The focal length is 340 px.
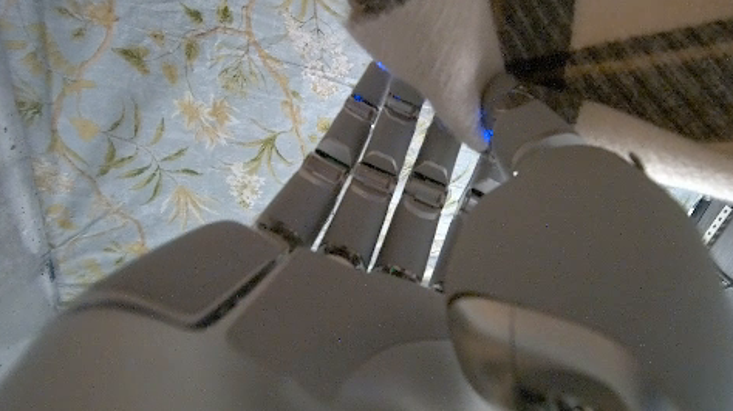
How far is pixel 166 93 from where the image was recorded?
2.252 feet

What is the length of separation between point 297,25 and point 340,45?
8.0 cm

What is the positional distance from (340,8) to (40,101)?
0.538m

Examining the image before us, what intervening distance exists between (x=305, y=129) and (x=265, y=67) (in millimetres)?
126

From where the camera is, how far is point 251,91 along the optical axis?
0.687 metres

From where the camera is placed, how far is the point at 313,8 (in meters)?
0.621

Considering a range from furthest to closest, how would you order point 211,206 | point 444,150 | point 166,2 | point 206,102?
point 211,206
point 206,102
point 166,2
point 444,150

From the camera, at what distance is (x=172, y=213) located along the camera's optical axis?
2.631ft

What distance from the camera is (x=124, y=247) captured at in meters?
0.835

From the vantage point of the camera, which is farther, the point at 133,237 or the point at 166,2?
the point at 133,237

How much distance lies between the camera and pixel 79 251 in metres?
0.834

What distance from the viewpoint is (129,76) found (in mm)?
672

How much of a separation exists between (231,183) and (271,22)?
312mm

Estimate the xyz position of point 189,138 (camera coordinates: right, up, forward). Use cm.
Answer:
(-33.2, 12.2, 72.6)

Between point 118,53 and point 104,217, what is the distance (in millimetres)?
318

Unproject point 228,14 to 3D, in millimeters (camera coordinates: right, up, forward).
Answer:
(-230, 304, 626)

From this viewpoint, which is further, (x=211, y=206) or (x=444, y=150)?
(x=211, y=206)

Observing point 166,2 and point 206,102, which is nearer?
point 166,2

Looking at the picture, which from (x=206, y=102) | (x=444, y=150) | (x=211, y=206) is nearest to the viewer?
(x=444, y=150)

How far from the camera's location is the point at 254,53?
2.148ft

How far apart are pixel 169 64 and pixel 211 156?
167mm

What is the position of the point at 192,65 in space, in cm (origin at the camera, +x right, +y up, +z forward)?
(-30.1, 23.2, 66.4)

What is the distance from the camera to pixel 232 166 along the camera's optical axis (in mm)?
756
